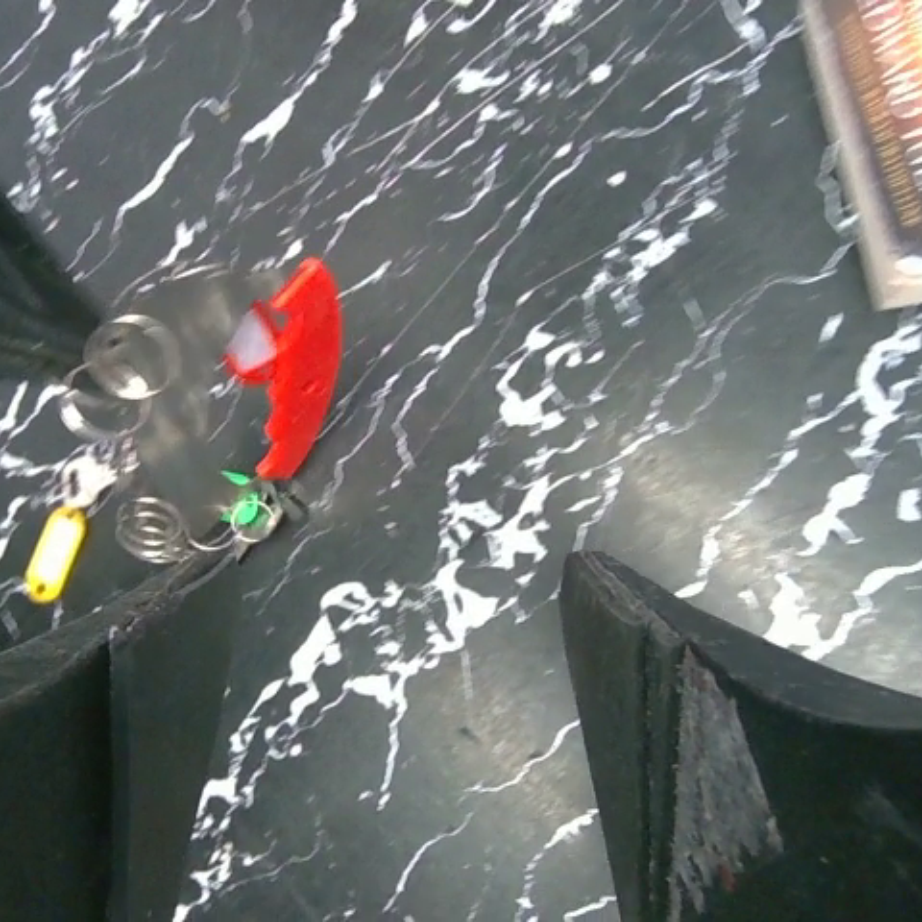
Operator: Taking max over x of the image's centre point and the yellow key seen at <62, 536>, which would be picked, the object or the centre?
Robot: the centre
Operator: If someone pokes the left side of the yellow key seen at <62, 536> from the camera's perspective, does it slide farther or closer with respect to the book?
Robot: closer
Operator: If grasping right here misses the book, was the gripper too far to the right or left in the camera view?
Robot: left
